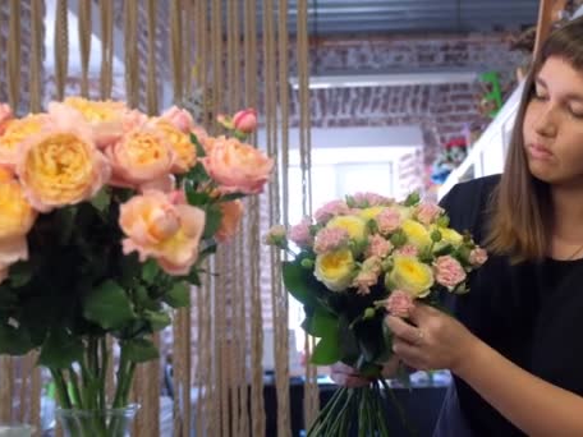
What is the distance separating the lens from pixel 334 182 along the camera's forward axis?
652 cm

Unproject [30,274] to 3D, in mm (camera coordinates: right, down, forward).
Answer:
(-211, 45, 653)

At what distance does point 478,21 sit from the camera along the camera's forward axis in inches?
228

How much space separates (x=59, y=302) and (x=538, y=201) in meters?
0.90

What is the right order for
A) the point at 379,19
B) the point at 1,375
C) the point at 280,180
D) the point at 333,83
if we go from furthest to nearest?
the point at 379,19 → the point at 333,83 → the point at 280,180 → the point at 1,375

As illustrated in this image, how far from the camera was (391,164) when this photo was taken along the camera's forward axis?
6.45 m

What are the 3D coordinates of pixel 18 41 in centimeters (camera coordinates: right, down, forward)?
(-52, -34, 153)

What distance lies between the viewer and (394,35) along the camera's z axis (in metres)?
5.94

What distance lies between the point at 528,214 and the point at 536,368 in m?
0.25

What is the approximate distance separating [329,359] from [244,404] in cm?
75

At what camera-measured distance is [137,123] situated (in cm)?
70

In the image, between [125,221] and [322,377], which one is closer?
[125,221]

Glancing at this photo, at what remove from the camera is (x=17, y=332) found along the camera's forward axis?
69 centimetres

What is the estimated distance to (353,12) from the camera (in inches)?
214

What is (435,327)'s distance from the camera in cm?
95

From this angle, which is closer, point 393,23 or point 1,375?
point 1,375

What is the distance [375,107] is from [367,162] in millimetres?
572

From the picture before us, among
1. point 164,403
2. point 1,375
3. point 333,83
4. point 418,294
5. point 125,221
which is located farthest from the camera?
point 333,83

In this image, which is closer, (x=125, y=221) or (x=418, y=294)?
(x=125, y=221)

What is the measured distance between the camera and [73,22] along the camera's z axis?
3.39 m

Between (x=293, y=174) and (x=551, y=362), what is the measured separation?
516 cm

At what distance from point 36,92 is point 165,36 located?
10.5ft

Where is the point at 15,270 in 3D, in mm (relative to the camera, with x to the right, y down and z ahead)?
(-222, 42, 651)
